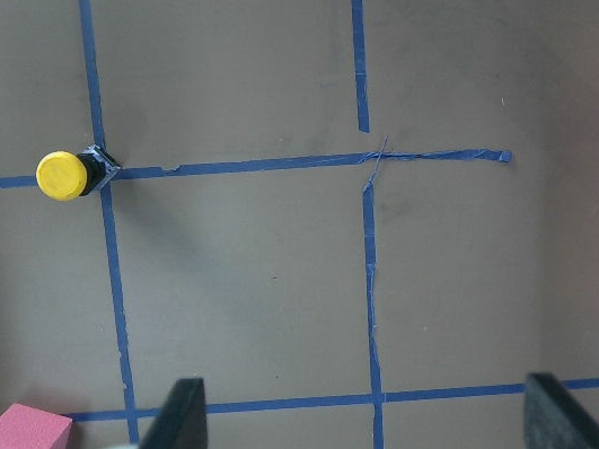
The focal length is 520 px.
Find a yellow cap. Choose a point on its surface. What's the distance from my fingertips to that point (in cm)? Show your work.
Where the fingertips would meet: at (361, 387), depth ≈ 16.0 cm
Yellow cap: at (61, 169), depth ≈ 40.4 cm
Forward = object depth - fingertip depth = 40.4 - 16.0 = 24.4 cm
Right of the fingertips ≈ -21.4 cm
Down from the fingertips ≈ -8.1 cm
Distance = √(forward² + right² + down²) = √(24.4² + (-21.4)² + (-8.1)²) = 33.5 cm
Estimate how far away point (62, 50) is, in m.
0.464
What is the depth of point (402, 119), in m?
0.475
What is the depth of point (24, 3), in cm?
45.8
